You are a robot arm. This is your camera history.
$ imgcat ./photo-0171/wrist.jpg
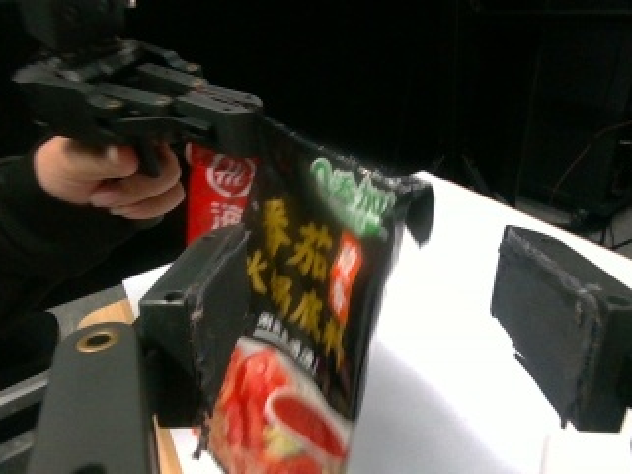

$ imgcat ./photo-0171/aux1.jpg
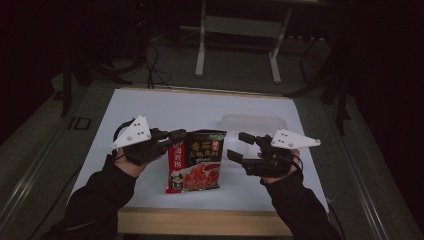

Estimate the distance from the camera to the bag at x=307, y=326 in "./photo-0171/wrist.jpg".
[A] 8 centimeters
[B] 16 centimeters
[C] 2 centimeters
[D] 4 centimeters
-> B
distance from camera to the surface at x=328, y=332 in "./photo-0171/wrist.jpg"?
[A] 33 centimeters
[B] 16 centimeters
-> B
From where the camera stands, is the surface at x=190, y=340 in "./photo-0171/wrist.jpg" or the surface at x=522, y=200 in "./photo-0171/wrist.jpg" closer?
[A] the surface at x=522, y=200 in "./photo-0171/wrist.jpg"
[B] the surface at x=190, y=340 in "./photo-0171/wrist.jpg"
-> B
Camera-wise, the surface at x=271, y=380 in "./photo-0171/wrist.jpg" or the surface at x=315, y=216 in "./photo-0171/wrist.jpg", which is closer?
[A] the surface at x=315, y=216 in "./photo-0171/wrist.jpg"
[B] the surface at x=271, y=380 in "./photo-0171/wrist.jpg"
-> A
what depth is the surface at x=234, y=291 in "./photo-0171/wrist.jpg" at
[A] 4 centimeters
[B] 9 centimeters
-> B
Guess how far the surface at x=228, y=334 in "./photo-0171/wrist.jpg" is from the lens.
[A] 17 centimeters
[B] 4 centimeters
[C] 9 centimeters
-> C
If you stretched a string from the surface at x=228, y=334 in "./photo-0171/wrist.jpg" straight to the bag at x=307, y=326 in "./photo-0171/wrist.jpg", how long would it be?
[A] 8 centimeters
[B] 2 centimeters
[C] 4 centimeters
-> A
